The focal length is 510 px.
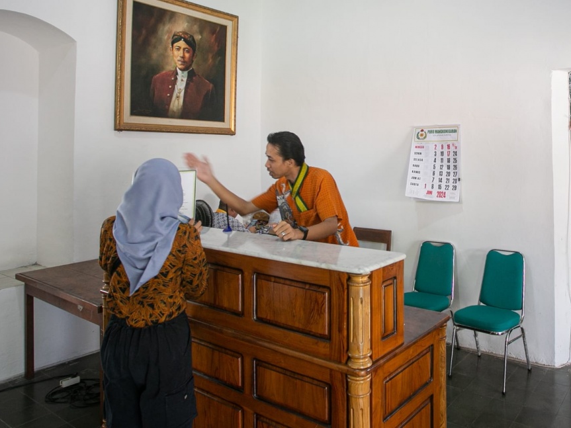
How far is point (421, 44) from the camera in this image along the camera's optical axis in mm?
4261

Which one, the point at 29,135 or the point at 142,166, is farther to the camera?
the point at 29,135

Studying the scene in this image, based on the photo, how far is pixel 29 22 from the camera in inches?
146

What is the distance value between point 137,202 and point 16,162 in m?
2.81

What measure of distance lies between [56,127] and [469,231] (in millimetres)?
3435

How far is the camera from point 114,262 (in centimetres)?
201

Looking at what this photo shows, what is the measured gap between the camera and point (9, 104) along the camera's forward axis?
4.03 metres

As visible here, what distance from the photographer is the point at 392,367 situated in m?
2.12

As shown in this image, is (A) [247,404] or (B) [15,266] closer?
(A) [247,404]

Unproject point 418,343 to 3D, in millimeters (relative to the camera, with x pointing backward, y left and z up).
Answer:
(-2319, -603, -589)

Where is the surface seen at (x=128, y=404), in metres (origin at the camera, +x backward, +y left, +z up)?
(-2.02, 0.63, -0.76)

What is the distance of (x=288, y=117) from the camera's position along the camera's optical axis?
16.9 feet

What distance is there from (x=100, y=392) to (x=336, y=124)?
10.1 feet

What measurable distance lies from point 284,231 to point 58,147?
2.48 meters

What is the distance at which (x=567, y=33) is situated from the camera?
3.62m

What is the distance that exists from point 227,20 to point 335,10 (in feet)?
3.37

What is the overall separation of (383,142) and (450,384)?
6.80ft

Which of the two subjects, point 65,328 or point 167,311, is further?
point 65,328

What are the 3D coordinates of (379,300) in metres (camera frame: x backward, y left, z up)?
(-1.98, -0.36, -0.34)

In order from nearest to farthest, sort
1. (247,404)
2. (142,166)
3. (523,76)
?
(142,166)
(247,404)
(523,76)

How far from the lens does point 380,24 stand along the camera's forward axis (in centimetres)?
447

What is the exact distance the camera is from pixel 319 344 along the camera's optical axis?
6.65 ft

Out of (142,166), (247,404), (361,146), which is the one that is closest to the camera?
(142,166)
